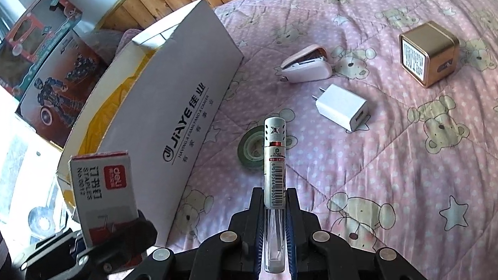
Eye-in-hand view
Question: For someone facing the lens head-on, which arm, right or left, could reach the white charger at (342, 106) without crossing their body?
A: right B: left
Answer: B

Question: Taking min over x of the image's centre point and the gold tin at (428, 53), which would be picked, the centre or the object?
A: the centre B: the object
Answer: A

Question: Split the photo with one vertical cut so the tape roll at (252, 151) and the white charger at (342, 106) land in different parts: is the tape roll at (252, 151) in the left or right part?
A: left B: right
Answer: A

Question: Which direction, left or right, would a camera pan that heads toward the gold tin at (428, 53)?
A: left B: right
Answer: B

